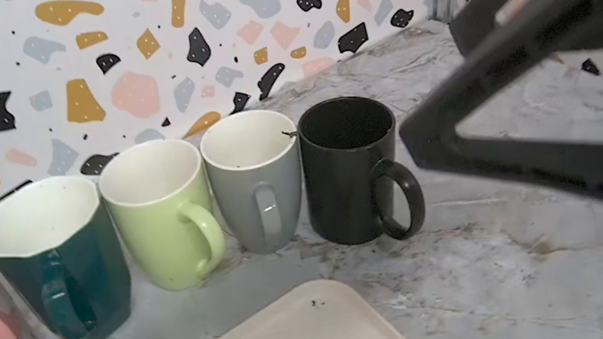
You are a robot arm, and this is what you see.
Q1. To move the view from the black mug seen at (x=345, y=130) over to the grey mug seen at (x=249, y=145), should the camera pan right or left? Return JSON.
A1. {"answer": "left"}

Q2. If the arm picks up objects in order from the left of the image to the right, which does it grab first, the grey mug seen at (x=249, y=145) or the green mug seen at (x=153, y=180)? Return JSON.
A2. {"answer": "the green mug"}

Q3. If the green mug seen at (x=153, y=180) is tapped gently on its left side as the camera sees it, so it shifts a bit, are the black mug seen at (x=345, y=130) and the green mug seen at (x=153, y=180) closer together or further apart afterwards? Return JSON.
A3. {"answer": "closer together"}

